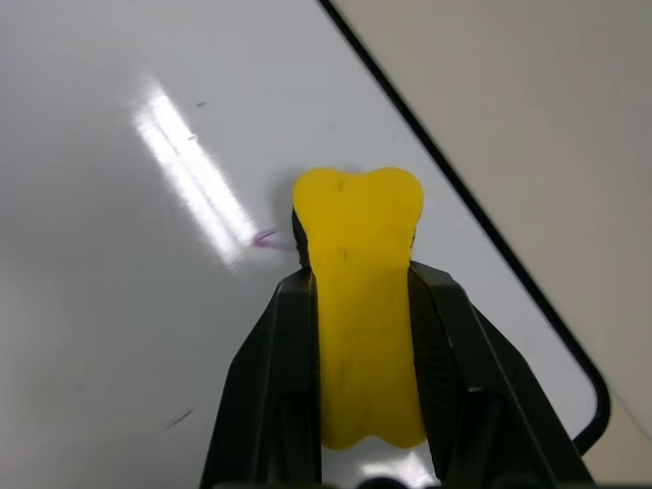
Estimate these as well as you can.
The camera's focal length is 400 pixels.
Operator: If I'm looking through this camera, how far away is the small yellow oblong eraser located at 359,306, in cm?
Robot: 8.6cm
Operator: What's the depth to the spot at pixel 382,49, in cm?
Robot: 12.3cm
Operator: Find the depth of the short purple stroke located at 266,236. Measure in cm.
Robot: 10.7cm
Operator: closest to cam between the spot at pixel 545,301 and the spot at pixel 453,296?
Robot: The spot at pixel 453,296
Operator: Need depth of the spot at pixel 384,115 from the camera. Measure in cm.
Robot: 11.3cm
